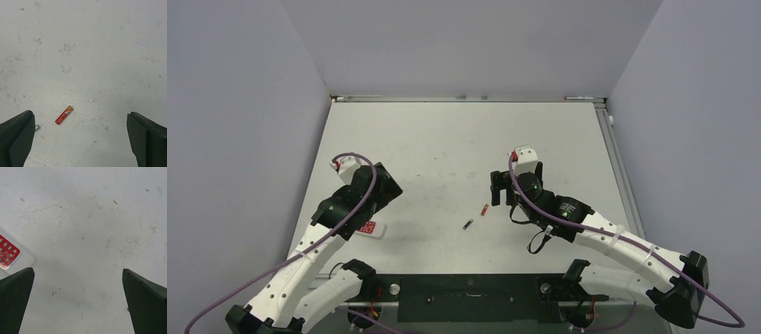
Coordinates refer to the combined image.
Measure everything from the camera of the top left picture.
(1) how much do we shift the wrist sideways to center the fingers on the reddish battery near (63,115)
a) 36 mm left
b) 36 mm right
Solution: a
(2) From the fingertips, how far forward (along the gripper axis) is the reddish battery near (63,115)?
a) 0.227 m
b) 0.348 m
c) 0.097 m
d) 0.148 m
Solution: c
